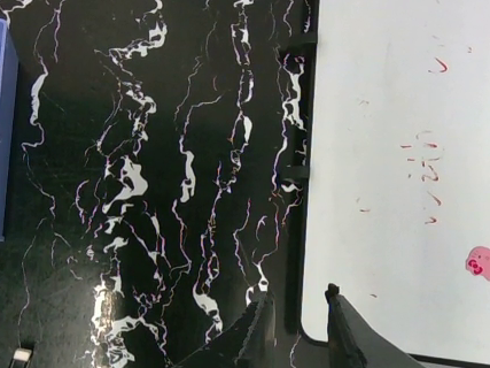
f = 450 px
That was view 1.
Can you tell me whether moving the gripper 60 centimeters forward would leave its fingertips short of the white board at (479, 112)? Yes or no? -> no
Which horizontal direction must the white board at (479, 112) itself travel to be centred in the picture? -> left
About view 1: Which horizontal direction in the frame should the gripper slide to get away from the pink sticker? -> left
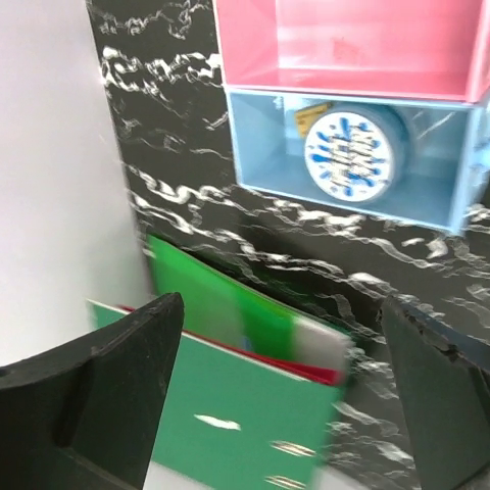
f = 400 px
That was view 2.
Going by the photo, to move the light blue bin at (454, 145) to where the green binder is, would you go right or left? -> left
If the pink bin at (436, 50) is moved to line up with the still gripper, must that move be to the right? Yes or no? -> no
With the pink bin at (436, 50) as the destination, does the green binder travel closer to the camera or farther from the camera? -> closer
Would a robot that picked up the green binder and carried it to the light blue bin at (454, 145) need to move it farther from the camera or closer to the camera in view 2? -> closer
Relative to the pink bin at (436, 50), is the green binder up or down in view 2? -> down
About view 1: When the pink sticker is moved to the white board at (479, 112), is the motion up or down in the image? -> up
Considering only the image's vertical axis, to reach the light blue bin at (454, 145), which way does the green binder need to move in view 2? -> up
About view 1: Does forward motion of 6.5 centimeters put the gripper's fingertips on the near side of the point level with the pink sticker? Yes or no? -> yes
